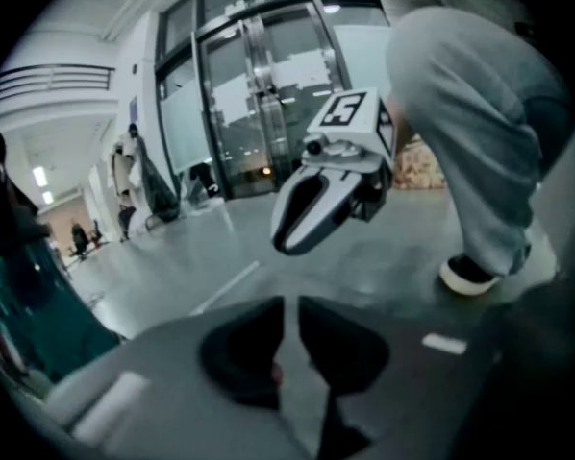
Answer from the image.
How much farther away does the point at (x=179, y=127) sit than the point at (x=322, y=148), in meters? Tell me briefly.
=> The point at (x=179, y=127) is farther by 1.40 m.
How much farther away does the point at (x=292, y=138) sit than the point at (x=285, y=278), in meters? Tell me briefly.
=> The point at (x=292, y=138) is farther by 0.99 m.
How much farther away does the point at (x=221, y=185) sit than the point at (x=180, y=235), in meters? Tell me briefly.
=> The point at (x=221, y=185) is farther by 0.76 m.
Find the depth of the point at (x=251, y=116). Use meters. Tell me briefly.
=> 1.34 m.
